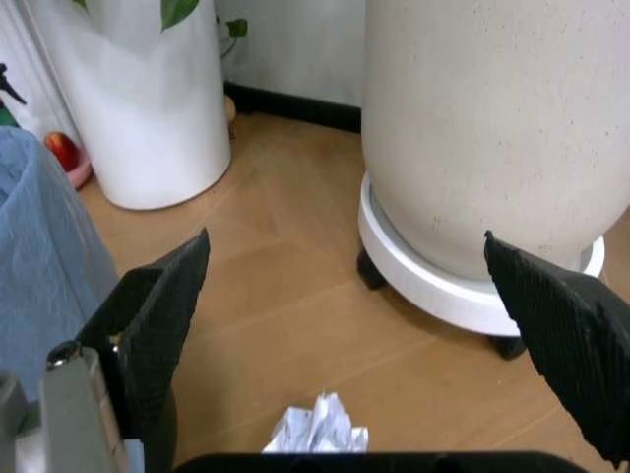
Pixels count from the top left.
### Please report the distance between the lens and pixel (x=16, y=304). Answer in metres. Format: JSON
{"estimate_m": 0.180}

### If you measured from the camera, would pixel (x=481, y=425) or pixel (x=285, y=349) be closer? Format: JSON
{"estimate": "pixel (x=481, y=425)"}

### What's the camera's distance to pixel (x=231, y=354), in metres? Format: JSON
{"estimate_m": 0.524}

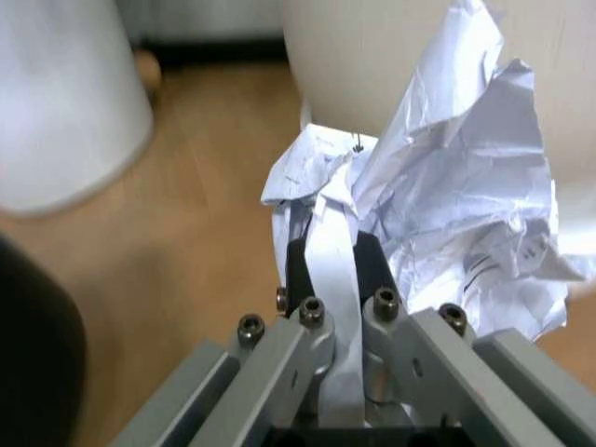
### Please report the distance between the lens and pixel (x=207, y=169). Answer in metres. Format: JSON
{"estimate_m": 0.586}

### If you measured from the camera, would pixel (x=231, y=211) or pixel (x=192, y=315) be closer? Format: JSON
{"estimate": "pixel (x=192, y=315)"}

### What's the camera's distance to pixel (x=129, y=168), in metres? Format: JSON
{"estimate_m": 0.636}

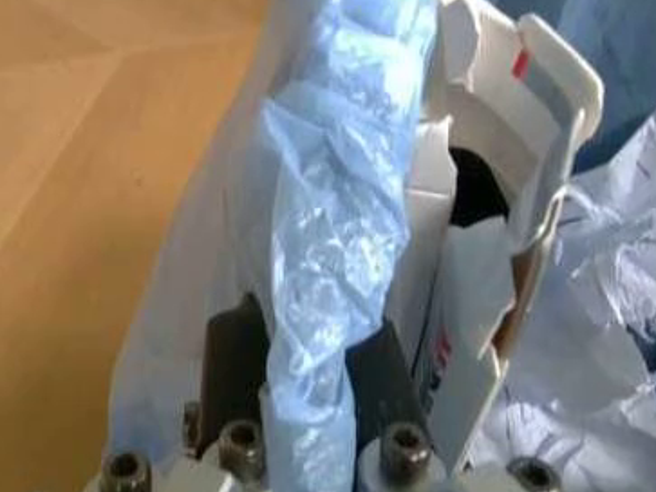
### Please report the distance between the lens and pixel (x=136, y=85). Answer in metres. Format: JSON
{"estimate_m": 0.495}

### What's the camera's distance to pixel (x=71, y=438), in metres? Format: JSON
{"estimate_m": 0.365}

